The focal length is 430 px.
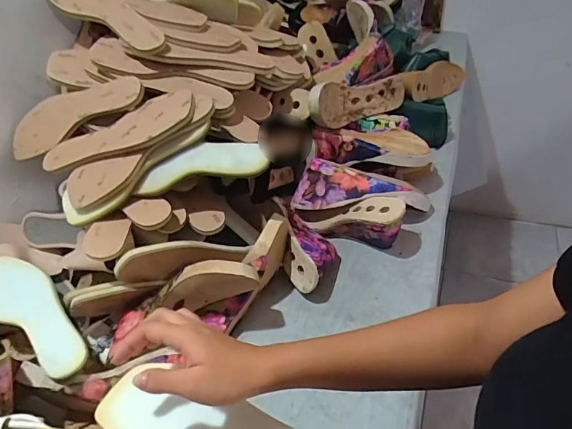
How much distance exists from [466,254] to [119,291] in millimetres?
1350

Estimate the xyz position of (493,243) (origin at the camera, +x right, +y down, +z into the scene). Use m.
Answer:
(0.804, 0.114, 1.594)

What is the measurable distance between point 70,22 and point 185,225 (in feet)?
1.519

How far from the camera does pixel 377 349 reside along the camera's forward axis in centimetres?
37.0

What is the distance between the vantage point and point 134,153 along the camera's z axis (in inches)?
24.89

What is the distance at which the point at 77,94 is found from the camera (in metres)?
0.708

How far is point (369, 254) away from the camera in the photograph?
0.731 meters

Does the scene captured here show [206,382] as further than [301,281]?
No

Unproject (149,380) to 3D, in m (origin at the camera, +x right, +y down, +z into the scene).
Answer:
(-0.109, 0.134, 0.357)

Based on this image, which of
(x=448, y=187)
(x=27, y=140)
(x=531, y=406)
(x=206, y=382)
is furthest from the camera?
(x=448, y=187)

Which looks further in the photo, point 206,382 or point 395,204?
point 395,204

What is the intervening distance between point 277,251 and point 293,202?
0.134 meters

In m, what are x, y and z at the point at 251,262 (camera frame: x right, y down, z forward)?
(-0.049, 0.071, 0.638)

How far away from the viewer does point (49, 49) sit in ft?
2.626

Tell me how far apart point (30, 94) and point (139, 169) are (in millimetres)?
315

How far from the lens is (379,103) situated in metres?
0.828

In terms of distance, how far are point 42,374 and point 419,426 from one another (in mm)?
475

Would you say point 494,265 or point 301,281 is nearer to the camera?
point 301,281

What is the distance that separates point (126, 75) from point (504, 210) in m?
1.651

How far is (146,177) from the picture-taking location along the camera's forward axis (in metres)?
0.636

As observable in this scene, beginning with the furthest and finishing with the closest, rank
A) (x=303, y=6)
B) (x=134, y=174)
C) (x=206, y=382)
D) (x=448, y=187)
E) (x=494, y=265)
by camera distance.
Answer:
(x=494, y=265) > (x=303, y=6) > (x=448, y=187) > (x=134, y=174) > (x=206, y=382)

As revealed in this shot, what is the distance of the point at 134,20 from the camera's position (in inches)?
27.46

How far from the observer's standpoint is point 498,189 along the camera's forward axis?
177.1 cm
